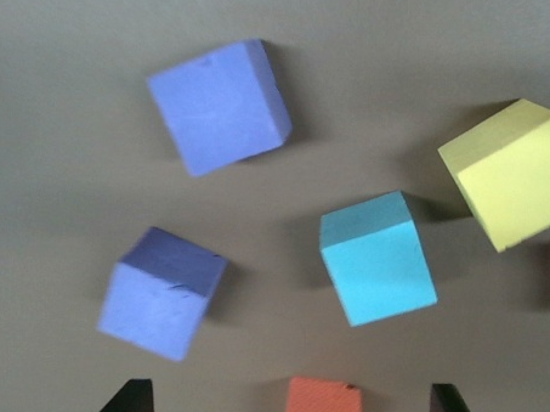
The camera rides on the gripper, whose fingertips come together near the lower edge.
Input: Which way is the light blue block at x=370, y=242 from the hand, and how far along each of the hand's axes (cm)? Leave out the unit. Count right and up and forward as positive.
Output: [4.0, 4.3, 13.1]
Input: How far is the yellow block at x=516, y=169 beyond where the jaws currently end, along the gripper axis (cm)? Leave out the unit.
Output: 11.4
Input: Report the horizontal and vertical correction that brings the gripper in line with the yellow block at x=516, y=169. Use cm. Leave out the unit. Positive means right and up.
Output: [12.2, 8.7]
